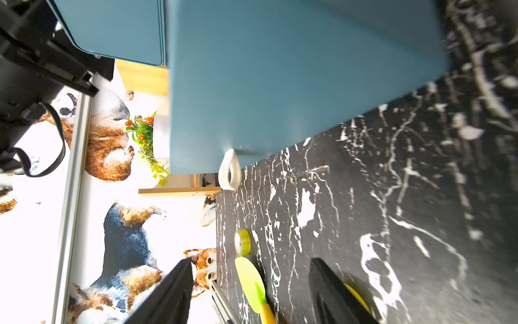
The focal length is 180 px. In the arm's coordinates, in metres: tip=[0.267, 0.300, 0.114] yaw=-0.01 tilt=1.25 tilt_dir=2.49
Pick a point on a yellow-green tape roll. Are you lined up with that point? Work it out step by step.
Yellow-green tape roll: at (241, 238)
Going straight down, the gripper lands at: (379, 246)
Error right in the image ≈ -0.253 m
Error up in the image ≈ -0.047 m (measured parallel to the ground, though from here the point appears above the landing spot)
Image right, in the arm's axes = (cos(yaw), sin(yaw)) = (cos(-0.01), sin(-0.01)) = (1.000, -0.010)
Image up, in the arm's axes = (-sin(yaw), cos(yaw)) = (0.010, 1.000)
Move = error right × image right + error up × image up = -0.253 × (1.000, -0.010) + (-0.047) × (0.010, 1.000) = (-0.253, -0.044) m
Target = tip + move = (0.267, 0.300) + (-0.253, -0.044) = (0.014, 0.256) m
Distance to move = √((-0.253)² + (-0.044)²) = 0.257 m
Lined up (within 0.02 m)? 0.257 ≥ 0.02, so no
